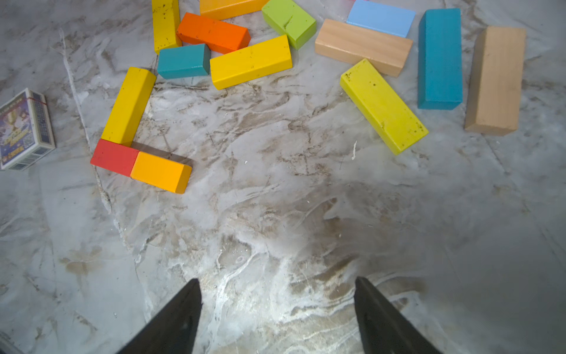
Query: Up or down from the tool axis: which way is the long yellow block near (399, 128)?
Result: up
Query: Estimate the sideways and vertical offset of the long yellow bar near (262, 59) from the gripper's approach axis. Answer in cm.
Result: left by 2.0 cm, then up by 9.7 cm
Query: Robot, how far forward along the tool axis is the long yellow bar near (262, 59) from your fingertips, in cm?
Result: 17.9 cm
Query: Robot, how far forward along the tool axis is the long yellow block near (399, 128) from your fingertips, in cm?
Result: 11.4 cm
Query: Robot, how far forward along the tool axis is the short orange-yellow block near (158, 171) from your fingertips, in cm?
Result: 12.8 cm
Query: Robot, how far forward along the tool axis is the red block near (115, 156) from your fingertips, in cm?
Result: 14.7 cm
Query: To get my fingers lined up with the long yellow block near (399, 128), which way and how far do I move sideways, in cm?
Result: right by 10.6 cm
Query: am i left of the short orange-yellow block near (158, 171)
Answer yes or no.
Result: no
